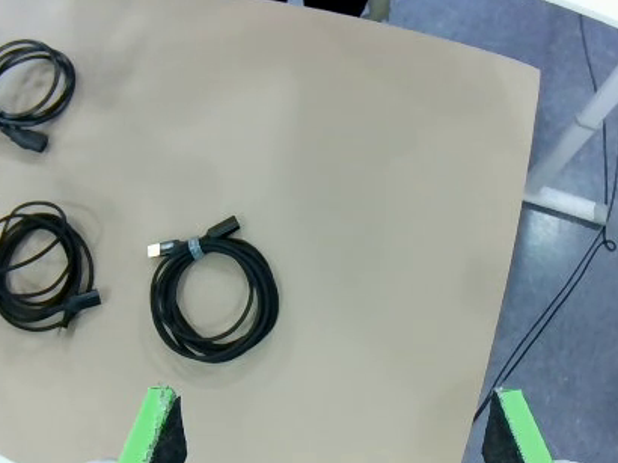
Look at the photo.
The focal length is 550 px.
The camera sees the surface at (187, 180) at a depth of 57cm.
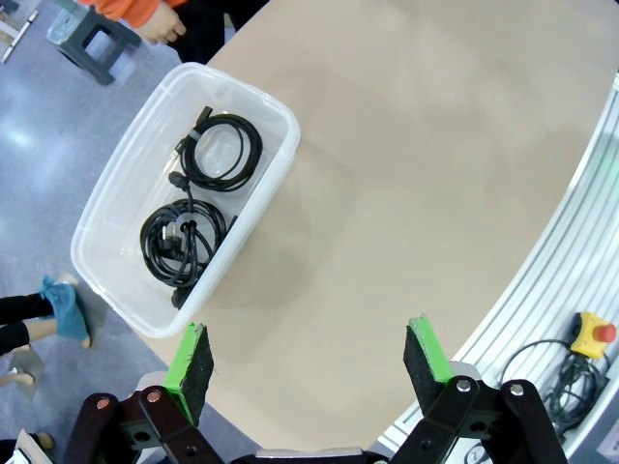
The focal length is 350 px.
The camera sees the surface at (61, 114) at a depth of 164cm.
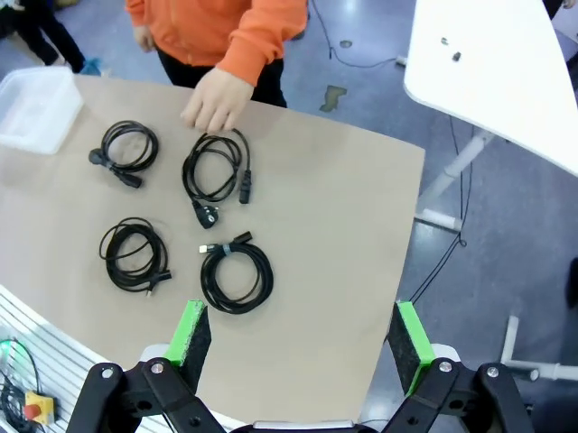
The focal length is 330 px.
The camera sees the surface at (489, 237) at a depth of 148cm.
